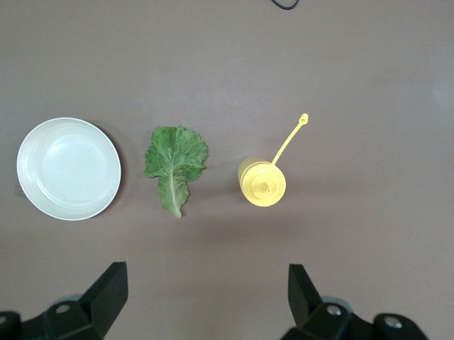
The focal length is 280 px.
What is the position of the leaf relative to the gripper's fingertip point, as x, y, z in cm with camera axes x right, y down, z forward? [-9.1, -8.9, 36.4]
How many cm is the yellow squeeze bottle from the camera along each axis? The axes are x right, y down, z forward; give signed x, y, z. [4.4, 1.1, 37.7]
